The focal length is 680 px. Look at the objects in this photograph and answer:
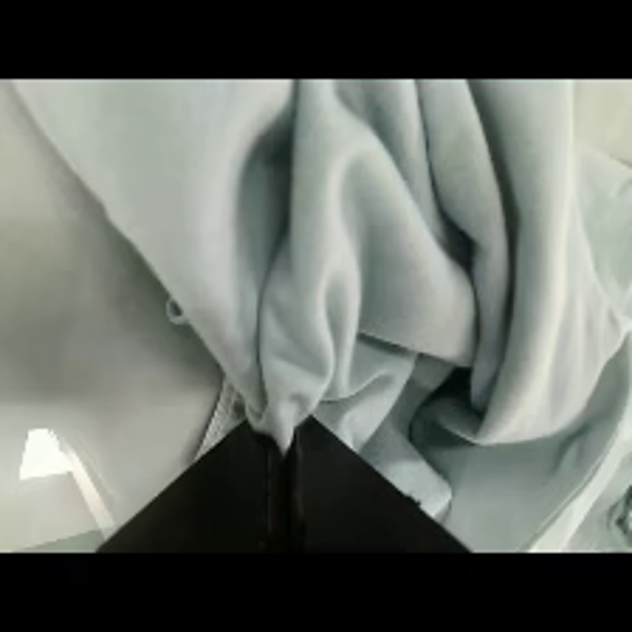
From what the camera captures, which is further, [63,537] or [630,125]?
[630,125]

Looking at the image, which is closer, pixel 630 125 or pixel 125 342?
pixel 125 342

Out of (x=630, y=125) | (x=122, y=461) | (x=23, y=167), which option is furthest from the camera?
(x=630, y=125)

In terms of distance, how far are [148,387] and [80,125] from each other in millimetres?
64

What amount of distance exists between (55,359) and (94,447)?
0.091ft

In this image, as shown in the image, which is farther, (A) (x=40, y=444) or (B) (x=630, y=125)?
(B) (x=630, y=125)

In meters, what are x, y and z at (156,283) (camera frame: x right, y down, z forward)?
(-0.030, -0.009, 0.147)

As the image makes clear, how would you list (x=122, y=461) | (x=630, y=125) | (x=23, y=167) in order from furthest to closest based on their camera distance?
(x=630, y=125), (x=122, y=461), (x=23, y=167)

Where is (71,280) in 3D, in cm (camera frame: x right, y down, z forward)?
(-4.4, -0.9, 13.4)

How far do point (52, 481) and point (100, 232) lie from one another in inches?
2.41

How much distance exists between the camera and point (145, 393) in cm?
16.0

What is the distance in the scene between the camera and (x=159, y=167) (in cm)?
12.6

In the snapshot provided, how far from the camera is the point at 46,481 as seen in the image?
155mm

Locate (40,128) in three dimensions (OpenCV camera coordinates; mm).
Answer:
(-44, -34, 117)

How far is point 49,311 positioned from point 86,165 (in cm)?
3.1

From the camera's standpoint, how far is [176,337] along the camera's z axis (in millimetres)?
158

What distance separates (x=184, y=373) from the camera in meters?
0.165

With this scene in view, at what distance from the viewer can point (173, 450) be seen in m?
0.175

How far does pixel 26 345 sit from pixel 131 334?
0.074ft

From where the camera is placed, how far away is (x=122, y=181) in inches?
4.99

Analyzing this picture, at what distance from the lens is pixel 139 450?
16.8 cm

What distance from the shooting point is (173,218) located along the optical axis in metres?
0.129

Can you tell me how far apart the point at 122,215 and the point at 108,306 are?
0.022m
